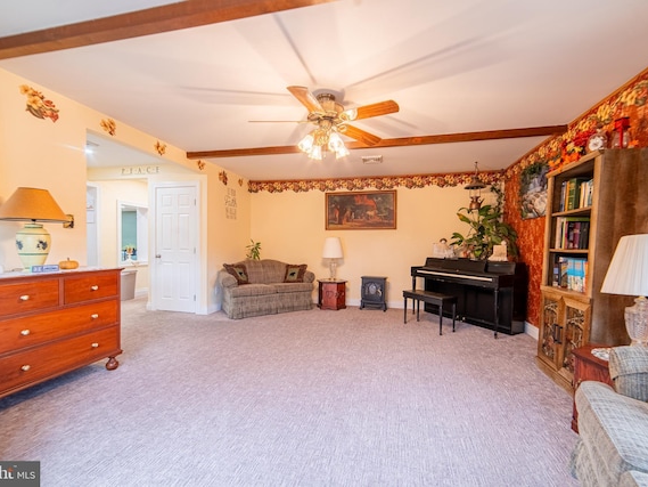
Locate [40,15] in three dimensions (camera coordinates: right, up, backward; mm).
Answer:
(-1565, 1257, -1630)

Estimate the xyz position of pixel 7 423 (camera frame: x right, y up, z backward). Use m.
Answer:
(-1.96, -1.12, -1.83)

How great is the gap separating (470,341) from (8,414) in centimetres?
407

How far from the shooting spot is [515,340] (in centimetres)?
351

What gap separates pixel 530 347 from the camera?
327 centimetres

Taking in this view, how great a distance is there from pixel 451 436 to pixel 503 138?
9.88 feet

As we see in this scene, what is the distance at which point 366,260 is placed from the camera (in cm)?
549

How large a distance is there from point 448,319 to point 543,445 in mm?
2898

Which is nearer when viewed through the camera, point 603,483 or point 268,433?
point 603,483

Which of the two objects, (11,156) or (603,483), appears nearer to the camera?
(603,483)

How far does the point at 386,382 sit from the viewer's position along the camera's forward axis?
2.40 m

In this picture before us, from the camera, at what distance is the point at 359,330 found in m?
3.87

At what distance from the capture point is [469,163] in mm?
4444

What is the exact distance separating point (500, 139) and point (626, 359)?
2.64 meters

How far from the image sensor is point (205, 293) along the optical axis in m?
4.61

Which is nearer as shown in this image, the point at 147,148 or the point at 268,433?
the point at 268,433

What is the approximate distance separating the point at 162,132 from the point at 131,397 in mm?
2735

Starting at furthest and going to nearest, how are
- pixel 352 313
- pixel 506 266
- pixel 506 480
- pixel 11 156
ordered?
pixel 352 313
pixel 506 266
pixel 11 156
pixel 506 480

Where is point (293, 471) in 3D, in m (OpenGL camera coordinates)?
(-0.15, -1.13, -1.46)

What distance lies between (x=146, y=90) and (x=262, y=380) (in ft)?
8.39

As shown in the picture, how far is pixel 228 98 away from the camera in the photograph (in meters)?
2.50

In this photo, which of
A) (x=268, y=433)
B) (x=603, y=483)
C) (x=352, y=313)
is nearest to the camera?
(x=603, y=483)

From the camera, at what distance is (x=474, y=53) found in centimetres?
184
